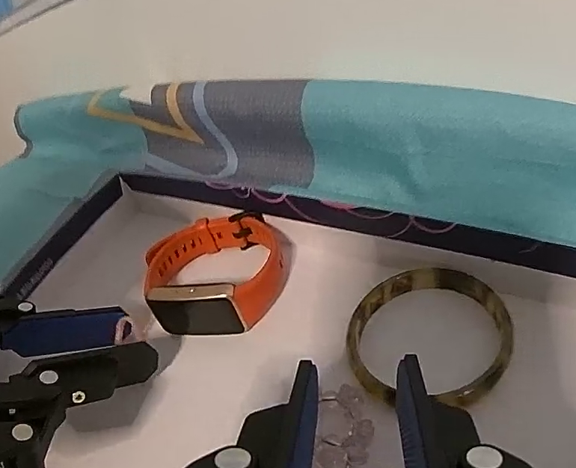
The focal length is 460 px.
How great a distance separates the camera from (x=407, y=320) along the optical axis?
17.3 centimetres

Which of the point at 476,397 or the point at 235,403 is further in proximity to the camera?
the point at 235,403

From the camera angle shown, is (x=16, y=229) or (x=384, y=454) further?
(x=16, y=229)

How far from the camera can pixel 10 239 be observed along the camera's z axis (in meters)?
0.327

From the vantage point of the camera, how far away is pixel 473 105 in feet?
0.686

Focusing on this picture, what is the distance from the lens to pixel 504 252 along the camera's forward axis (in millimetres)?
157

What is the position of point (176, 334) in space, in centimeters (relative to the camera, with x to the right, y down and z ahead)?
(-5.2, 4.5, 20.1)

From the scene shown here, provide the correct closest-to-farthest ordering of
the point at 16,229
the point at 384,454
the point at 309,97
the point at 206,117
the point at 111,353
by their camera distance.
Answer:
the point at 384,454, the point at 111,353, the point at 309,97, the point at 206,117, the point at 16,229

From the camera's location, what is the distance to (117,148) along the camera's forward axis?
0.399 meters

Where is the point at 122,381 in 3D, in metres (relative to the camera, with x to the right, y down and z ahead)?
(-0.068, 0.058, 0.170)

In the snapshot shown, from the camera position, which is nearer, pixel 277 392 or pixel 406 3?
pixel 277 392

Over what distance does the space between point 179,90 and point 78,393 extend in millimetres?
238

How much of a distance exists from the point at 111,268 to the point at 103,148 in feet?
0.665

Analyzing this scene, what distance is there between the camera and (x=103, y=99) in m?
0.377

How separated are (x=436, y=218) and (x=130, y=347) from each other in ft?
0.423

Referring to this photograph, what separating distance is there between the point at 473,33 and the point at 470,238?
10.8 cm

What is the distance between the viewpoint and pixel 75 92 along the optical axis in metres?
0.434

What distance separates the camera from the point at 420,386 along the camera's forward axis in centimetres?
10.1

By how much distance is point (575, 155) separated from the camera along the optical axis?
18.2cm

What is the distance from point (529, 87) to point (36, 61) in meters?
0.498

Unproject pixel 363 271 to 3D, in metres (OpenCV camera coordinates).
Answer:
(0.032, 0.016, 0.195)

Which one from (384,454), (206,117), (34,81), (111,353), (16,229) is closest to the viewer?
(384,454)

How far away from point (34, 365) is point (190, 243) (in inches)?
4.15
